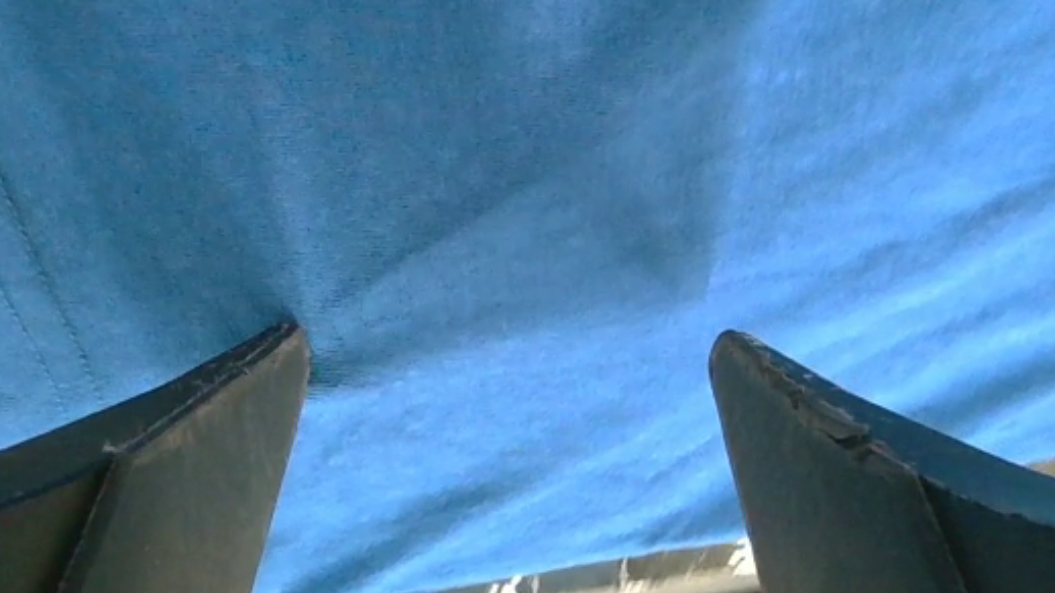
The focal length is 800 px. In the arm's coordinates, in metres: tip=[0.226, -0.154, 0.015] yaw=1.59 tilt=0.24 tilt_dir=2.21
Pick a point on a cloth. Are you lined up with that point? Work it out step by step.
Cloth: pixel (524, 70)
Where the gripper would land: (494, 313)
Error right in the picture ≈ 0.005 m
Error up in the picture ≈ 0.054 m
Picture right, in the arm's axes = (cos(yaw), sin(yaw)) = (cos(1.59), sin(1.59)) = (-0.019, 1.000)
Picture up, in the arm's axes = (-sin(yaw), cos(yaw)) = (-1.000, -0.019)
Move = error right × picture right + error up × picture up = 0.005 × (-0.019, 1.000) + 0.054 × (-1.000, -0.019) = (-0.054, 0.004) m
Goal = tip + move = (0.226, -0.154) + (-0.054, 0.004) = (0.172, -0.150) m
Distance to move = √((-0.054)² + 0.004²) = 0.054 m
Lined up (within 0.02 m)? 0.054 ≥ 0.02, so no
